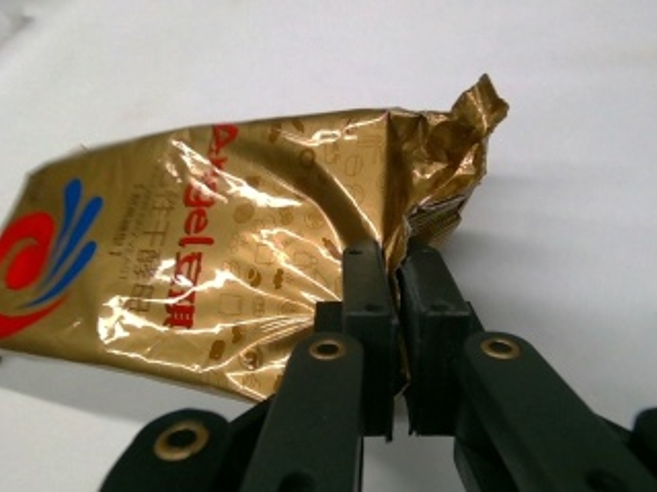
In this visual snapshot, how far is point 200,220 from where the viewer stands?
0.394 feet

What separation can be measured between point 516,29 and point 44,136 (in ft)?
0.850

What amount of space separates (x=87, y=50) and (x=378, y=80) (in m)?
0.231

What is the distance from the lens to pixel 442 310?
75 mm

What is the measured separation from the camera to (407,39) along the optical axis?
0.724 feet

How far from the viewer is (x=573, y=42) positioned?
19.0 cm

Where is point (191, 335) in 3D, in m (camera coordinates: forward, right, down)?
(0.105, -0.031, 0.021)

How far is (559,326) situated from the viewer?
119 millimetres

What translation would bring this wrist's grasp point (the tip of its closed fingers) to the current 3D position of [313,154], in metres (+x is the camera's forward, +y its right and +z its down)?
(0.002, -0.018, -0.030)

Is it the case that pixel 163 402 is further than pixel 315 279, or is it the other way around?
pixel 163 402

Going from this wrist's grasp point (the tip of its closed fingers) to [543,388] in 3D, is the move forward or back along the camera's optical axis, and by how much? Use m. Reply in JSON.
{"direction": "back", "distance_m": 0.053}

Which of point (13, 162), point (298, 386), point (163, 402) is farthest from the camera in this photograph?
point (13, 162)

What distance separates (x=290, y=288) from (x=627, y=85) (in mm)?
158

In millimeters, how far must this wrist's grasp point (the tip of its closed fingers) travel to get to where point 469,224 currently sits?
51

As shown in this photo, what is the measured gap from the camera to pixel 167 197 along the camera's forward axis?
0.128m

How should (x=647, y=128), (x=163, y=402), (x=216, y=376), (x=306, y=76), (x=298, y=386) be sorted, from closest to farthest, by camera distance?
(x=298, y=386) → (x=216, y=376) → (x=163, y=402) → (x=647, y=128) → (x=306, y=76)

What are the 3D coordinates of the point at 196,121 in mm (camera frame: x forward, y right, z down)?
(224, -65, -61)

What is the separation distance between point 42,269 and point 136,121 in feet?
0.400

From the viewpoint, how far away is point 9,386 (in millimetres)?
162

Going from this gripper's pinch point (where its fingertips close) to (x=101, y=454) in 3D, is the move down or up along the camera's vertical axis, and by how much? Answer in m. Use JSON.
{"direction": "down", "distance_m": 0.056}

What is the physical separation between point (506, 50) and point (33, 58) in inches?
13.14

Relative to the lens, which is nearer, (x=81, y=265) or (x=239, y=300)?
(x=239, y=300)

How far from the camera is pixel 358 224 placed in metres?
0.104

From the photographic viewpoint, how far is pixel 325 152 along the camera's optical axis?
113 mm

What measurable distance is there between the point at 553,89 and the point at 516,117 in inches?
0.85

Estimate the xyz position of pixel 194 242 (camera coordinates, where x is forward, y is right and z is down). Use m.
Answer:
(0.117, -0.035, -0.001)
